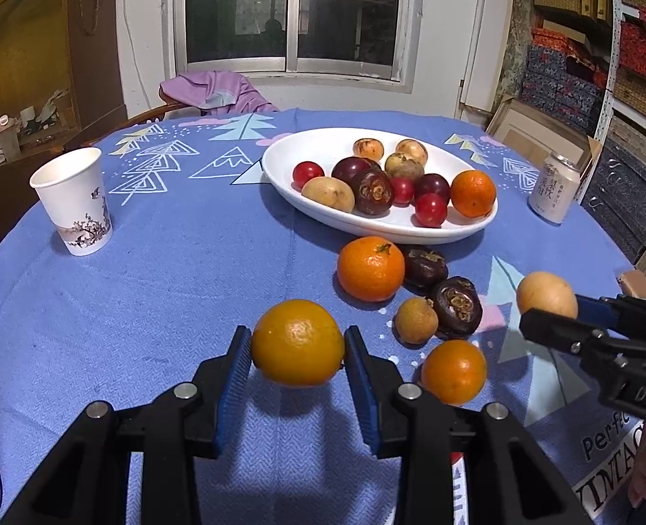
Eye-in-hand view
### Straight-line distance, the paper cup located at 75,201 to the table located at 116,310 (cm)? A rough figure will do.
Roughly 10 cm

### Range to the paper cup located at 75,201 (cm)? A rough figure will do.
Roughly 18 cm

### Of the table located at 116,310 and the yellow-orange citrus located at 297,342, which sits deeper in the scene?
The table

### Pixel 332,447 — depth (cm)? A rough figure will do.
Roughly 13 cm

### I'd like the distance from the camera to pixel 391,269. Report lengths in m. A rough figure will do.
Roughly 0.19 m

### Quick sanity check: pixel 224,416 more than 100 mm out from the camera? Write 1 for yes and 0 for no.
0

